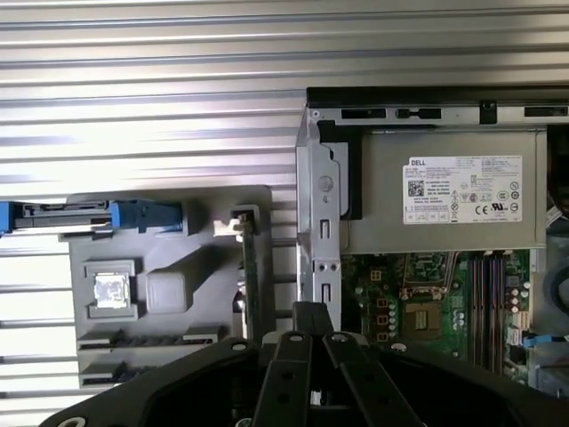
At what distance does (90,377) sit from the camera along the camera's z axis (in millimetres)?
355

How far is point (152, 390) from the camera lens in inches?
3.36

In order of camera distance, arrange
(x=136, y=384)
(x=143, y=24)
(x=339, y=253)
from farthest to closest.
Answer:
(x=143, y=24), (x=339, y=253), (x=136, y=384)

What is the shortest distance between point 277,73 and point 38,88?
255mm

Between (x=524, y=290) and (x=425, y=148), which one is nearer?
(x=425, y=148)

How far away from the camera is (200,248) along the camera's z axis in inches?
13.95

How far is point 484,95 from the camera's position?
21.1 cm

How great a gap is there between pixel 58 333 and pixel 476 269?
0.46 metres

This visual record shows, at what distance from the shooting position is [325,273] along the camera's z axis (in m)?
0.21

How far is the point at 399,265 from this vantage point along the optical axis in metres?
0.37

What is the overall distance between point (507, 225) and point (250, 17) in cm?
31.5

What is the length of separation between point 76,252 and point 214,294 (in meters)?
0.15

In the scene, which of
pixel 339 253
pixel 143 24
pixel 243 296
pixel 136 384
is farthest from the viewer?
pixel 143 24

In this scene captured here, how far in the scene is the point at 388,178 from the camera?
223 millimetres

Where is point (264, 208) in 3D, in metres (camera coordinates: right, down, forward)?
(-0.022, -0.010, 0.375)

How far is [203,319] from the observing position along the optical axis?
0.37m

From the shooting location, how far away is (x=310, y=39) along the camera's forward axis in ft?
1.21

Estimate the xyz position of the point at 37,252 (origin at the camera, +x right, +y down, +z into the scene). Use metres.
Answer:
(-0.269, 0.038, 0.378)

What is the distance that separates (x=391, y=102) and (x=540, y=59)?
28.1 cm

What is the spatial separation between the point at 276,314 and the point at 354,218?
206 millimetres

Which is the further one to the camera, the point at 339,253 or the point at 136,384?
the point at 339,253

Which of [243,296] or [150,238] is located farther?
[150,238]

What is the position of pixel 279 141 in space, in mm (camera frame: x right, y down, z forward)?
(-6, -81, 374)
